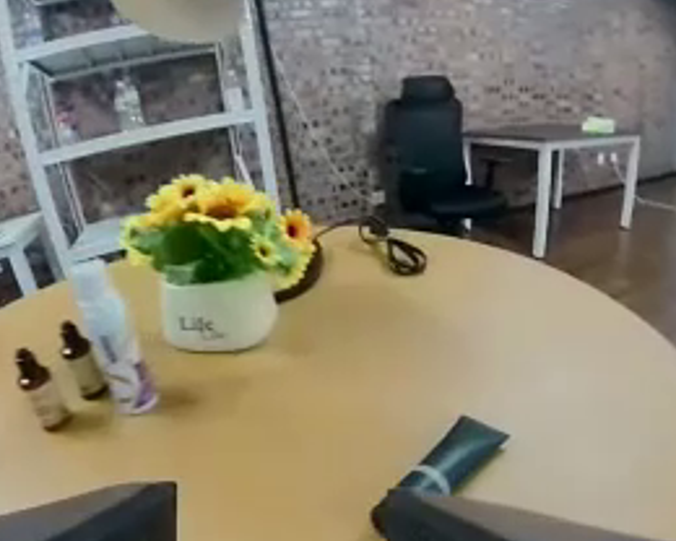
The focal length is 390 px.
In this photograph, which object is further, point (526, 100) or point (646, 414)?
point (526, 100)

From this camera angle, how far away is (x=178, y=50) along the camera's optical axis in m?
1.857

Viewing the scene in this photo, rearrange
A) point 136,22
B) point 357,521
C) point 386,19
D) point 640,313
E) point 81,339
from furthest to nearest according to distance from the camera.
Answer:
point 386,19 > point 640,313 > point 136,22 > point 81,339 > point 357,521

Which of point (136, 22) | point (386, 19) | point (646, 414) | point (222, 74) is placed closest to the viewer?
point (646, 414)

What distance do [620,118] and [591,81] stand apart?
24.95 inches

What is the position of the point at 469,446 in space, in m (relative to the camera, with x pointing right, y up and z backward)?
(0.087, -0.112, -0.236)

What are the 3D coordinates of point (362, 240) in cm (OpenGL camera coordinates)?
(4.3, 5.3, -68.5)

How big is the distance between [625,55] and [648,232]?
2.052 m

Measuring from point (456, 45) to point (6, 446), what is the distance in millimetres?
3154

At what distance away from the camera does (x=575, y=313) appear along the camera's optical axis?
399mm

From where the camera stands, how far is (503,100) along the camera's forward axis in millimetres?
2892

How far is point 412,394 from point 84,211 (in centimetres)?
227.9

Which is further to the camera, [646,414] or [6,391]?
[6,391]

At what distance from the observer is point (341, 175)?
2.555 meters

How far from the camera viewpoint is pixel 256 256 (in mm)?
352

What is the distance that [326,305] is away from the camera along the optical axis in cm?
47.4

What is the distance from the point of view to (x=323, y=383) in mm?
336

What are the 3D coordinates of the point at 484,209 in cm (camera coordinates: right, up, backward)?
(80.6, 33.6, -210.6)

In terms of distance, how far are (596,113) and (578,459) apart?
4240 millimetres

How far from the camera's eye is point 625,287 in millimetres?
1984

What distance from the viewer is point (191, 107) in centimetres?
205.3

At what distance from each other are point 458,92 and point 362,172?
0.974 m
